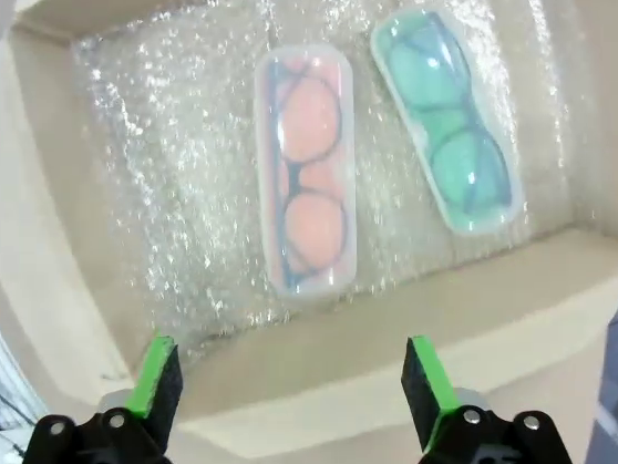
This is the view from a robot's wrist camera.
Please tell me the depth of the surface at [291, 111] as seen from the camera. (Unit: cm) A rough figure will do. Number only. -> 26
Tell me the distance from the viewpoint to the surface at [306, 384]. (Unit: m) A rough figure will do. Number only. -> 0.23
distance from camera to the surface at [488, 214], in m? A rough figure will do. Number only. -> 0.26
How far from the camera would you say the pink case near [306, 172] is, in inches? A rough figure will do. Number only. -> 11
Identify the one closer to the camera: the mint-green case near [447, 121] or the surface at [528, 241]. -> mint-green case near [447, 121]
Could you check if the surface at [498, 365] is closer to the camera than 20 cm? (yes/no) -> No.
